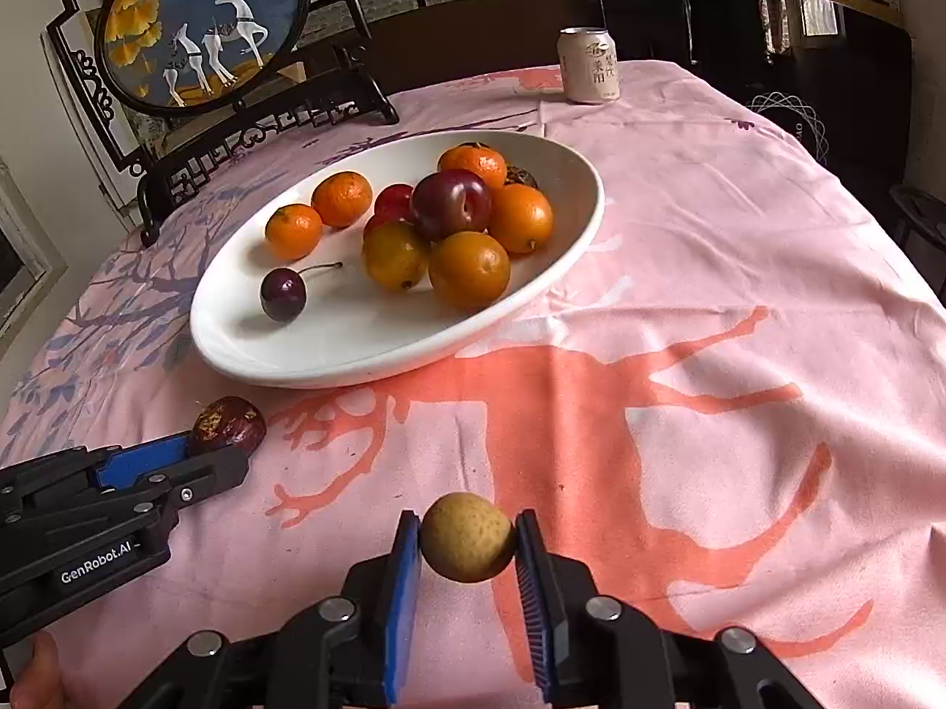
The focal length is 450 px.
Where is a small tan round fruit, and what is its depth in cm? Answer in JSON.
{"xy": [467, 536], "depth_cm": 10.9}
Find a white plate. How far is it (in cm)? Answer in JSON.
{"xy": [346, 342], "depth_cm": 21.7}
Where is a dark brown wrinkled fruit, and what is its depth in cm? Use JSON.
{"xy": [229, 425], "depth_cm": 18.2}
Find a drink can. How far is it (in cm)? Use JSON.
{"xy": [590, 65], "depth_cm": 36.0}
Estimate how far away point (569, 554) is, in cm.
13.8
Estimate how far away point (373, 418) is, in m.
0.19
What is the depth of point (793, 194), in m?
0.22
